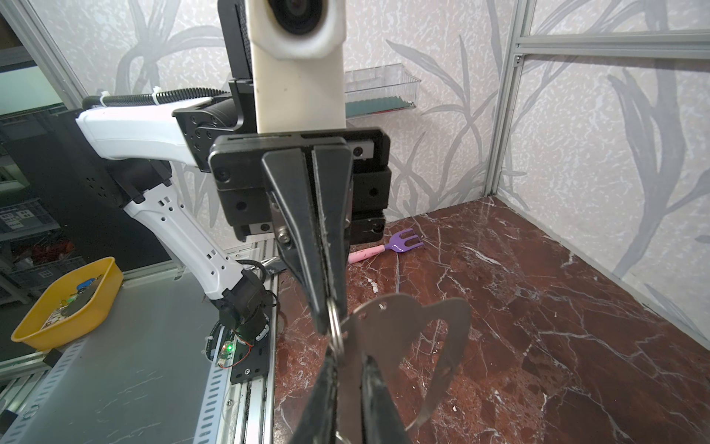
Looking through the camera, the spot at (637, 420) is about 348 millimetres away.
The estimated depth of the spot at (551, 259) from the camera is 581 millimetres.
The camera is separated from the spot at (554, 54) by 571 millimetres.
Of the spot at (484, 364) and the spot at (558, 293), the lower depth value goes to the spot at (484, 364).
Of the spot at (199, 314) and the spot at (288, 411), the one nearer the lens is the spot at (288, 411).
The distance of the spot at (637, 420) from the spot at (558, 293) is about 207 millimetres.
